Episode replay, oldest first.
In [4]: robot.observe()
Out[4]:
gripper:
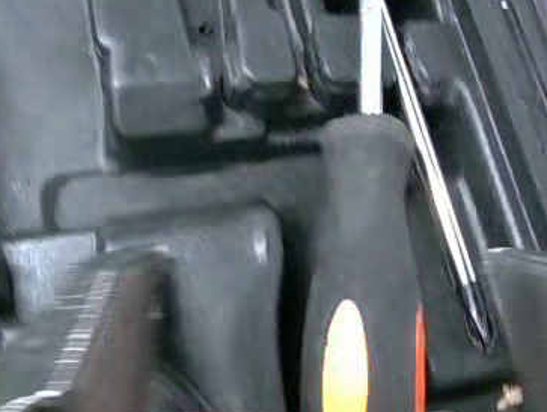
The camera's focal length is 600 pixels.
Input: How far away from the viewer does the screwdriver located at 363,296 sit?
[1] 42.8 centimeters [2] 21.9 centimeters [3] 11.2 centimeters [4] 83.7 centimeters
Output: [3] 11.2 centimeters
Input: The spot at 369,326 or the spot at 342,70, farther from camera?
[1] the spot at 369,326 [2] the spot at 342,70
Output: [2] the spot at 342,70
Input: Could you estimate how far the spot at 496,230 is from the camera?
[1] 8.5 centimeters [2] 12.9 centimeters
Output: [2] 12.9 centimeters
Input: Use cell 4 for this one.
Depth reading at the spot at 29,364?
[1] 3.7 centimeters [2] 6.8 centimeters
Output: [2] 6.8 centimeters
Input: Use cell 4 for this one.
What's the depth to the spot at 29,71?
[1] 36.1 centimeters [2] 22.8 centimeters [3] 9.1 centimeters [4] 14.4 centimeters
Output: [4] 14.4 centimeters
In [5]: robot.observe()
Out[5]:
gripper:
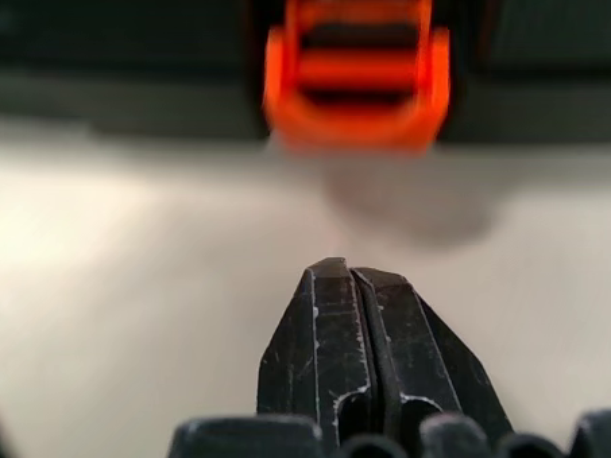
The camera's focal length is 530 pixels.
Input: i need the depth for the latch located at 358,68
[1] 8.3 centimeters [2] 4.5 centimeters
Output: [1] 8.3 centimeters
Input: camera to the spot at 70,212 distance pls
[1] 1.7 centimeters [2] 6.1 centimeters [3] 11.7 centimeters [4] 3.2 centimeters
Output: [3] 11.7 centimeters
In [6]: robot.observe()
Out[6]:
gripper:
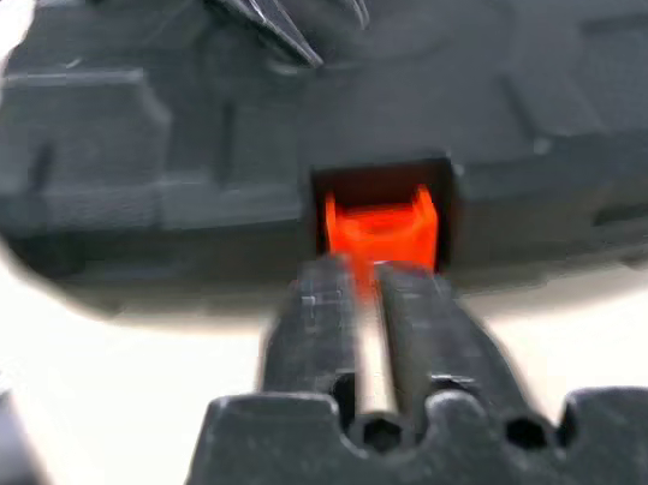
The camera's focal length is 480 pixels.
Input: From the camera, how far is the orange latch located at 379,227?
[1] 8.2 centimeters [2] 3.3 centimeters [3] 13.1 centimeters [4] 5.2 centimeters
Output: [3] 13.1 centimeters
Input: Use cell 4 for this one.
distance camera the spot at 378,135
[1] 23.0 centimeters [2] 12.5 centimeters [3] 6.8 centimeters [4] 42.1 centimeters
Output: [2] 12.5 centimeters
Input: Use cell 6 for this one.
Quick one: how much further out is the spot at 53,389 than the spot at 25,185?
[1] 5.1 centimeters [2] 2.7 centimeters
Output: [2] 2.7 centimeters
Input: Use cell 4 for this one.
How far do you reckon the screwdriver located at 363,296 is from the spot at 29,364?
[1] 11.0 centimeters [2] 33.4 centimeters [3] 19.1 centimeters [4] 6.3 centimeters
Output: [4] 6.3 centimeters
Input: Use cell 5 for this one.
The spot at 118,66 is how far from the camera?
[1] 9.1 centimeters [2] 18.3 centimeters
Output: [1] 9.1 centimeters
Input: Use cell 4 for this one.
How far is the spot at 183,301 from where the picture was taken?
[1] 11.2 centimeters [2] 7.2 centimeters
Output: [1] 11.2 centimeters
